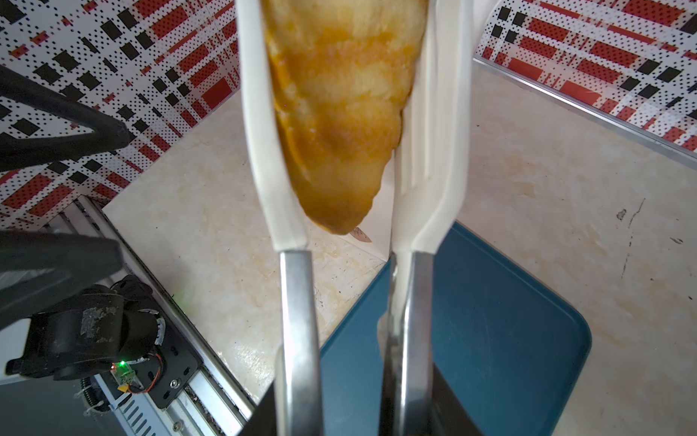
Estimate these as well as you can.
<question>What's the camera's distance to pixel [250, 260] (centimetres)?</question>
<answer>43.0</answer>
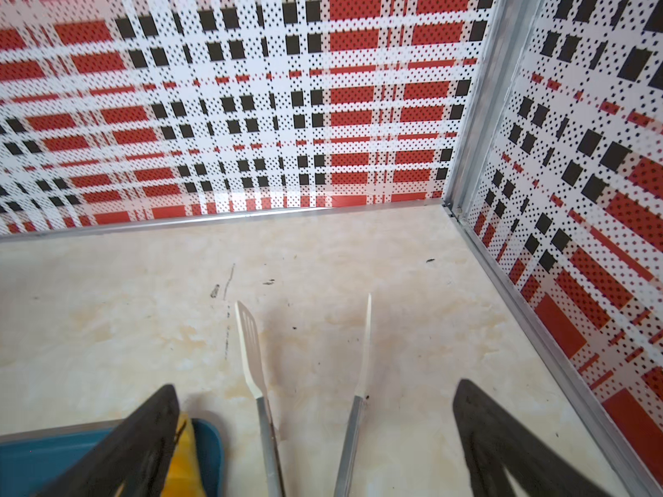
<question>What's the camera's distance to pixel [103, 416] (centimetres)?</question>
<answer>26.9</answer>
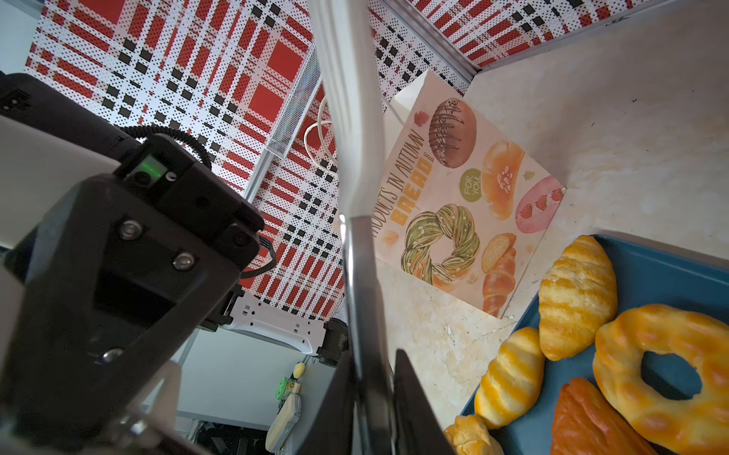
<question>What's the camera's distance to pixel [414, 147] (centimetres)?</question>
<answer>28.9</answer>
